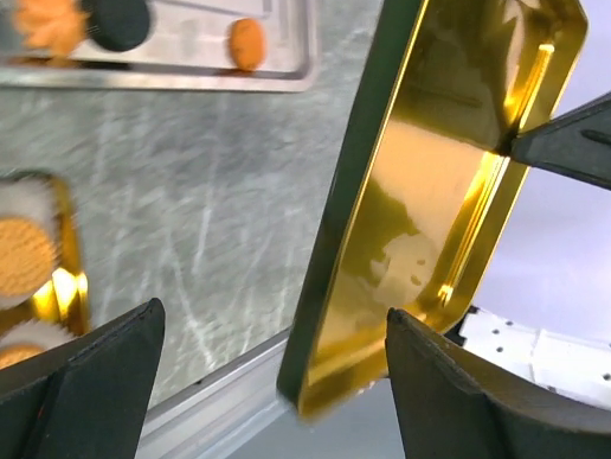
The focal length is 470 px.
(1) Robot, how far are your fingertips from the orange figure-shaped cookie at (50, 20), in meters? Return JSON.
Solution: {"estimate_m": 0.262}
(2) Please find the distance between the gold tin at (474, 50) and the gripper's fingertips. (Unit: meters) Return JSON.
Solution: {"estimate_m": 0.148}
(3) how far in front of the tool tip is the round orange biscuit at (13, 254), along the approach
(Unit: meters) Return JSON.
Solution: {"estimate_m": 0.099}
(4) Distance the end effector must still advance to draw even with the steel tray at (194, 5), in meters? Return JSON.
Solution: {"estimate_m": 0.318}
